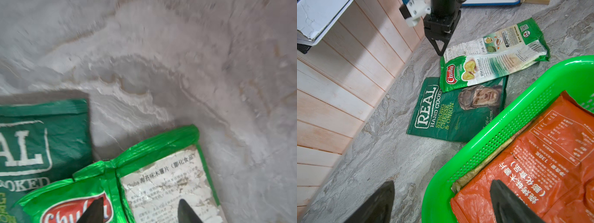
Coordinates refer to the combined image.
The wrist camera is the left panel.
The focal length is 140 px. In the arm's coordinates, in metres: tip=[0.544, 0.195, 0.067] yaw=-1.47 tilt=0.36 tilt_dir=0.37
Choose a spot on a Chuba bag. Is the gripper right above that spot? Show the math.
Chuba bag: at (157, 182)
Spot straight below the gripper: (144, 184)
Gap right in the image ≈ 0.010 m
Gap up in the image ≈ 0.002 m
Image right, in the arm's axes = (cos(yaw), sin(yaw)) = (cos(-1.47), sin(-1.47)) = (0.101, -0.995)
Image up, in the arm's axes = (-sin(yaw), cos(yaw)) = (0.995, 0.101)
Move = gap right × image right + gap up × image up = 0.010 × (0.101, -0.995) + 0.002 × (0.995, 0.101) = (0.003, -0.010) m
Goal = tip + move = (0.544, 0.195) + (0.003, -0.010) = (0.547, 0.185) m
Distance to move = √(0.003² + (-0.010)²) = 0.010 m
Lined up (within 0.02 m)? 0.010 < 0.02, so yes
